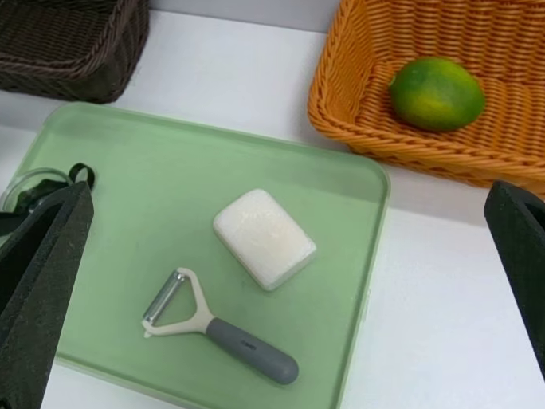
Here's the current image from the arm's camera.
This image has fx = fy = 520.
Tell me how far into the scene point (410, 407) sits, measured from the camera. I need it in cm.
about 41.4 cm
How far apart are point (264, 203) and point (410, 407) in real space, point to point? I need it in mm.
about 211 mm
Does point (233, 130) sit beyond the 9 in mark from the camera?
yes
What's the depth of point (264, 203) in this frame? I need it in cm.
about 47.9 cm
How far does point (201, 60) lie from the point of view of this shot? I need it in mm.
about 609 mm
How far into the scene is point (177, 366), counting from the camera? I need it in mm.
about 439 mm
